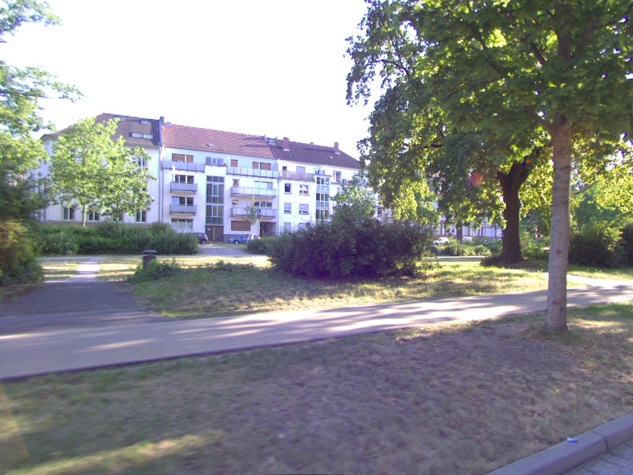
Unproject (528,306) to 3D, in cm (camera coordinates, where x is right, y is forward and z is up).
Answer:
(408, 756, -128)

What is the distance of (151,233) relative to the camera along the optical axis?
27.2 m

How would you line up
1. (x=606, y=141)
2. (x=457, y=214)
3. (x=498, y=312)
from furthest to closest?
(x=457, y=214) → (x=498, y=312) → (x=606, y=141)

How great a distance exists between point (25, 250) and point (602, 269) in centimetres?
1911

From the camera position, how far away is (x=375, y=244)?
10112mm

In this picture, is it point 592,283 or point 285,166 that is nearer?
point 592,283

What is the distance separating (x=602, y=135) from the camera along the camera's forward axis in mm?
5557

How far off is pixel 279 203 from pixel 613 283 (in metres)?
47.2

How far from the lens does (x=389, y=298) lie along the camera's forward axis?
8182mm

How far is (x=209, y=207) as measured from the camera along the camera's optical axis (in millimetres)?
52050

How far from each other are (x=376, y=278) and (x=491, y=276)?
399 centimetres

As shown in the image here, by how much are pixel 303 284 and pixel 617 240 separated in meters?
18.4

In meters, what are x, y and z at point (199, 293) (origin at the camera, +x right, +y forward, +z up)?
(-2.27, 7.53, -1.05)

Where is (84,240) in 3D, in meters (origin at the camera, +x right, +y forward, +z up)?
(-14.47, 24.09, -0.15)

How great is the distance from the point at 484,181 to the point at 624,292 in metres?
4.40

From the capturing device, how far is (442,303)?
24.8 feet

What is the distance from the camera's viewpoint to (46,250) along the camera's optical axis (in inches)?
849

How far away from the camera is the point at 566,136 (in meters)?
5.17

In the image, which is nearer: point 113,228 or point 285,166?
point 113,228

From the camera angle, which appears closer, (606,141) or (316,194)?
(606,141)

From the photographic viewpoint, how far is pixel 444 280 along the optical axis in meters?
10.7

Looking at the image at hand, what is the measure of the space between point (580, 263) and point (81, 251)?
26814 mm

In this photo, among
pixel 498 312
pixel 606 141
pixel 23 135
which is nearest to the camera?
pixel 606 141
